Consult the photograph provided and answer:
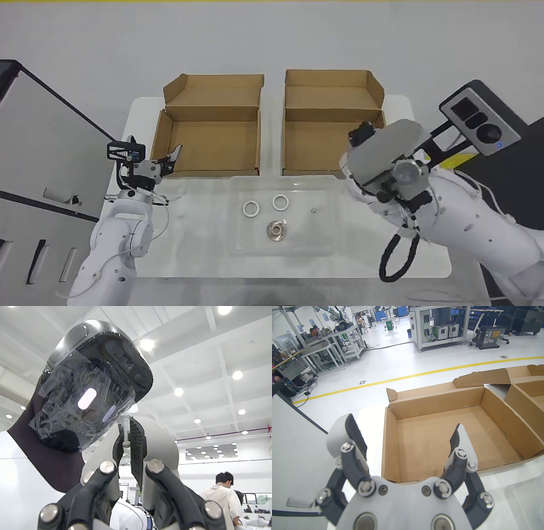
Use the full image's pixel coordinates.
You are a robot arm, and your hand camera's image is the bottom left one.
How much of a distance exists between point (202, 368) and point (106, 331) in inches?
161.04

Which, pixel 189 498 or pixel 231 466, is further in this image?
pixel 231 466

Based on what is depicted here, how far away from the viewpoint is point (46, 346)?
3.685 m

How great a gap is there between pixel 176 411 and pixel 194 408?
593mm

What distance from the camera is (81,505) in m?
0.065

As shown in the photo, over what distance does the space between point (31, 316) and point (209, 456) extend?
6.519m

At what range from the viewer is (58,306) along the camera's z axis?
3.065 metres

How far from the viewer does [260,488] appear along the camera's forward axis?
4363mm

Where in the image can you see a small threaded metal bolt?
[125, 424]

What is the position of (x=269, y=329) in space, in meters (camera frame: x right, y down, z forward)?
(2.548, -1.704, 2.975)

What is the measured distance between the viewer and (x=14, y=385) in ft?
13.223

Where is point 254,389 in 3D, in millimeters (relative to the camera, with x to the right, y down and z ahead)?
(3065, -753, 4096)

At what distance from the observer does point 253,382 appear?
3.938 m

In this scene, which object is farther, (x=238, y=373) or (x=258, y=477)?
(x=258, y=477)

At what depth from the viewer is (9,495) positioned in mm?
174

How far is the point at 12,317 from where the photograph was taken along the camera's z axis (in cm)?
323.2

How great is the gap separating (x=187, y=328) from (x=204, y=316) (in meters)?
0.372
